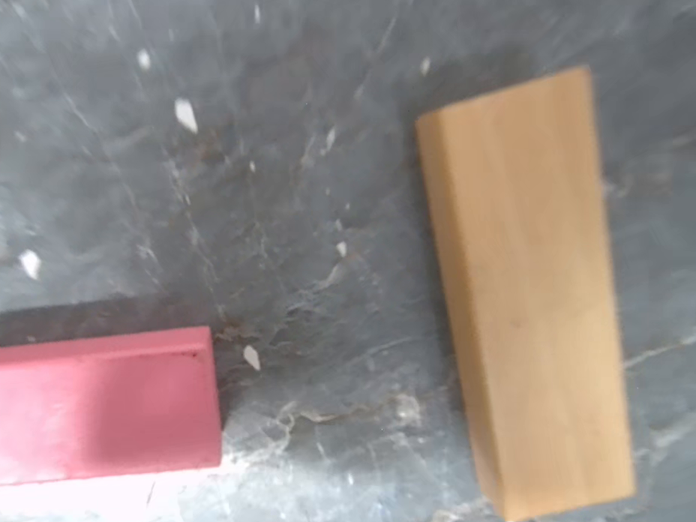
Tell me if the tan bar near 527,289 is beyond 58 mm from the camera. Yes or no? yes
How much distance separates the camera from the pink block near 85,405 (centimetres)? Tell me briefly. The pink block near 85,405 sits 10.3 cm from the camera.
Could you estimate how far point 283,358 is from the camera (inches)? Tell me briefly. Measured from the camera, point 283,358 is 5.0 in away.
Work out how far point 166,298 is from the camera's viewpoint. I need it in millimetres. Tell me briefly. Measured from the camera, point 166,298 is 117 mm away.
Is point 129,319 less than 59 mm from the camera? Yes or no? no
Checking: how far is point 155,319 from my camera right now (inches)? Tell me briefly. Relative to the camera, point 155,319 sits at a depth of 4.6 in.
